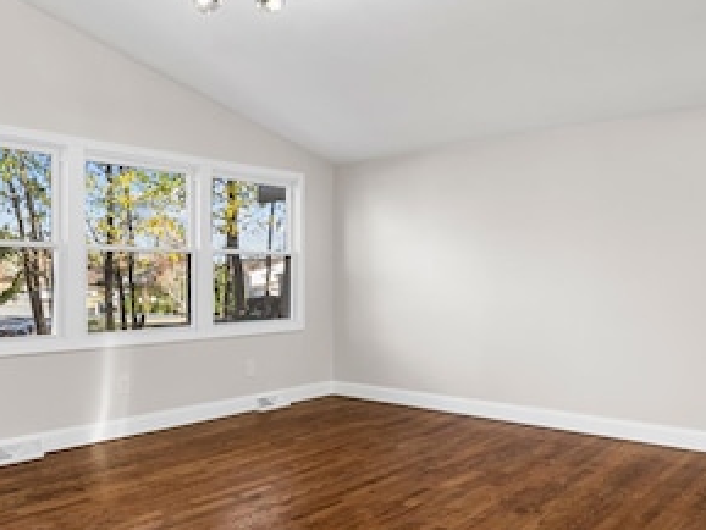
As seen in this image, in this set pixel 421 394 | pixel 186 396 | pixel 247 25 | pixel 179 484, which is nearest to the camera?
pixel 179 484

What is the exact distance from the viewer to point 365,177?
265 inches

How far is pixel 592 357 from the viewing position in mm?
5515

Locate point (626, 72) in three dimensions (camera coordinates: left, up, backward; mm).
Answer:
(-1654, 1211, -4758)

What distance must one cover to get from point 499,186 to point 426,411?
202 cm

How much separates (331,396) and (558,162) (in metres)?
2.92

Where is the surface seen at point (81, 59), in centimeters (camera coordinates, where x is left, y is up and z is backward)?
(193, 146, -450)

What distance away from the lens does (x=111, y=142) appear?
469cm

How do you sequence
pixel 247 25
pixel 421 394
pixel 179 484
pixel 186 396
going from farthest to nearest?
pixel 421 394 → pixel 186 396 → pixel 247 25 → pixel 179 484

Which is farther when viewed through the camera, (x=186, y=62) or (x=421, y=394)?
(x=421, y=394)

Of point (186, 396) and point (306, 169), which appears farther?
point (306, 169)

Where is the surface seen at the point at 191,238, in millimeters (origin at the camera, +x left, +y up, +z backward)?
(1374, 225, -5467)

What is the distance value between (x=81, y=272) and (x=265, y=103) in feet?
6.93

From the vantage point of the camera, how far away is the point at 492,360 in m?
5.94

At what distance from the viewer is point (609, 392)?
5.45 meters

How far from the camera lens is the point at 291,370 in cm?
633

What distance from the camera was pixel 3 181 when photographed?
4.09 meters

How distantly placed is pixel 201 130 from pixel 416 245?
223 cm

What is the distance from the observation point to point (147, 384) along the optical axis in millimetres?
4886

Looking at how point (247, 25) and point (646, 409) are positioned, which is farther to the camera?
point (646, 409)

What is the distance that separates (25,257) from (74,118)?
1039mm

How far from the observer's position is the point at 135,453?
4.25 meters

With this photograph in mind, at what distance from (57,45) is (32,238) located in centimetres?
134
